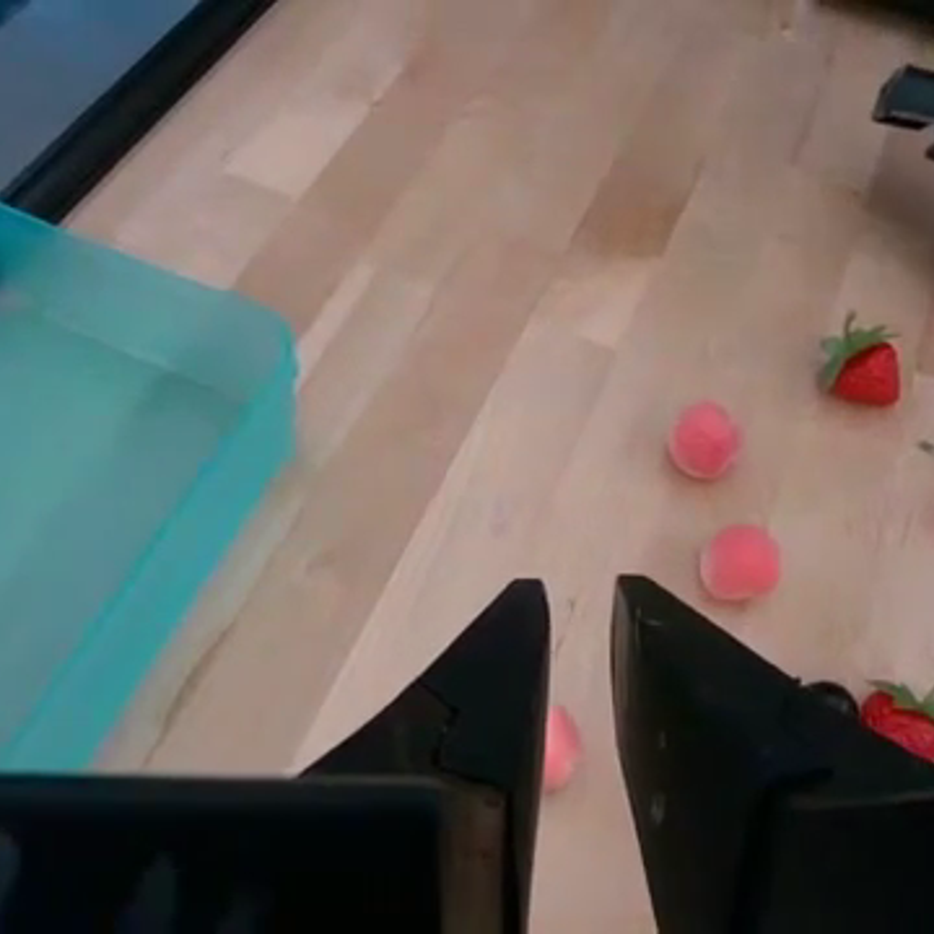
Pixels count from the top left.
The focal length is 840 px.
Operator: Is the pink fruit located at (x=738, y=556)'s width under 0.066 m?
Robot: Yes
